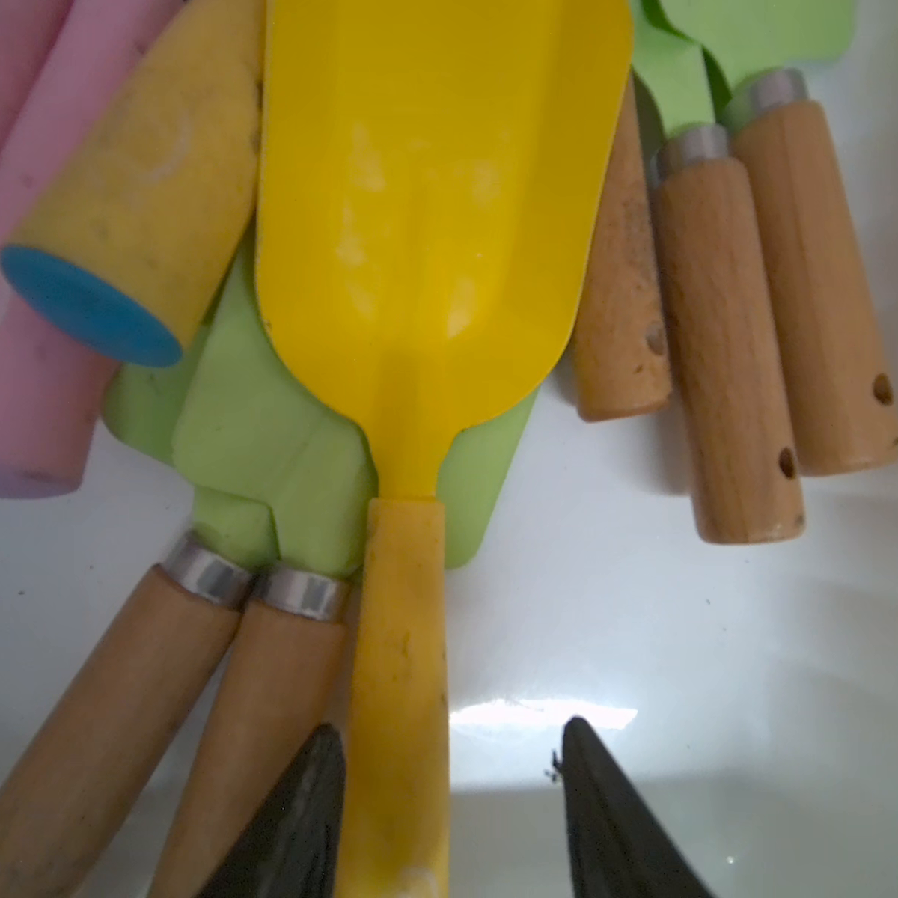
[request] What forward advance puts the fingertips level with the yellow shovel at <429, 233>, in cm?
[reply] ~4.1 cm
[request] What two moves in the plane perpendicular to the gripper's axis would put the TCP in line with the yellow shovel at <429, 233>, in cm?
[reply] left 0.4 cm; up 8.1 cm
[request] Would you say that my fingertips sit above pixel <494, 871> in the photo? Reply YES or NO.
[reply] YES
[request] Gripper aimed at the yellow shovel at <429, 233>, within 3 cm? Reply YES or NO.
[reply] NO
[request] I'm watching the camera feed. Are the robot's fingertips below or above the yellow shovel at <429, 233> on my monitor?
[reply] below
